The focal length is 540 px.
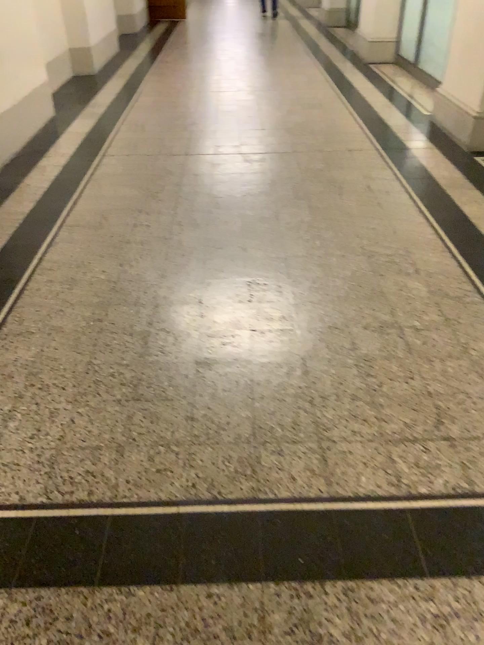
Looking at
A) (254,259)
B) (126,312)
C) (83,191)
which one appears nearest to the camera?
(126,312)

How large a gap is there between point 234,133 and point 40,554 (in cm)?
370

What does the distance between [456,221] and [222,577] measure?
7.66 ft

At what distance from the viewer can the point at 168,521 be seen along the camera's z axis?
143cm

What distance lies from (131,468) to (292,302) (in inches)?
40.8

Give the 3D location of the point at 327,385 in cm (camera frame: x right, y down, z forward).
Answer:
(30, 24, 187)

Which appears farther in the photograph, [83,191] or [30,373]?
[83,191]

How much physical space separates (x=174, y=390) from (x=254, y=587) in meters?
0.74

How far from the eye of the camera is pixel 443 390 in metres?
1.83

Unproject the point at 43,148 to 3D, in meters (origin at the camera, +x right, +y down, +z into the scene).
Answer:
(-1.52, -1.28, 4.12)

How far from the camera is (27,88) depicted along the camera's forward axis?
13.4 feet

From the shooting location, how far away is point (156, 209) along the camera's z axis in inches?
123

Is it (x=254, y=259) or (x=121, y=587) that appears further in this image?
(x=254, y=259)

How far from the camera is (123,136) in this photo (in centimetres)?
435

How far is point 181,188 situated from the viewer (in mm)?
3393

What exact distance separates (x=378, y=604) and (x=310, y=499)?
1.05 ft

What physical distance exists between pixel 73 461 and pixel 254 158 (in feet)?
9.20

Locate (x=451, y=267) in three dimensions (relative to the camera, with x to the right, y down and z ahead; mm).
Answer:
(992, -229, 2525)

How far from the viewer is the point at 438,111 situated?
13.9 feet

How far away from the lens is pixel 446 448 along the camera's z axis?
1.62 meters

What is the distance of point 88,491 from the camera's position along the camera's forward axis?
152 centimetres

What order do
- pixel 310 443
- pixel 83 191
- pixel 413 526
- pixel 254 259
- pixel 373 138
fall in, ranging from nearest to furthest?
pixel 413 526
pixel 310 443
pixel 254 259
pixel 83 191
pixel 373 138
